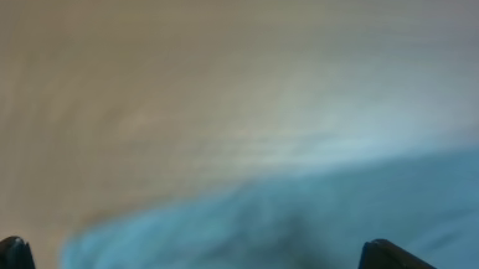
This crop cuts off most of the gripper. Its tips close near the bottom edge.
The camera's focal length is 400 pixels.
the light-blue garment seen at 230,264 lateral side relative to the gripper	right
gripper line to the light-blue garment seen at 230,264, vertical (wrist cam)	16 cm down
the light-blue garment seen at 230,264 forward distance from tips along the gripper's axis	16 cm
